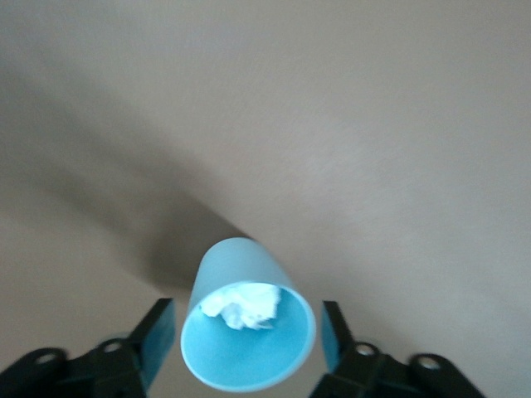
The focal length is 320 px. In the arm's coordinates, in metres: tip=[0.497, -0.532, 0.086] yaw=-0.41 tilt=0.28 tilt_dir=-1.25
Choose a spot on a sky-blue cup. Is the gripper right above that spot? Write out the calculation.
Sky-blue cup: pixel (246, 360)
Going straight down, the gripper lands at: (239, 282)
Error right in the image ≈ 0.000 m
Error up in the image ≈ -0.043 m
Image right, in the arm's axes = (cos(yaw), sin(yaw)) = (cos(-0.41), sin(-0.41)) = (0.917, -0.399)
Image up, in the arm's axes = (-sin(yaw), cos(yaw)) = (0.399, 0.917)
Move = error right * image right + error up * image up = 0.000 * (0.917, -0.399) + (-0.043) * (0.399, 0.917) = (-0.017, -0.039) m
New position = tip + move = (0.497, -0.532) + (-0.017, -0.039) = (0.480, -0.571) m
Length of the move = sqrt((-0.017)^2 + (-0.039)^2) = 0.043 m
Lined up (within 0.02 m)? 0.043 >= 0.02, so no
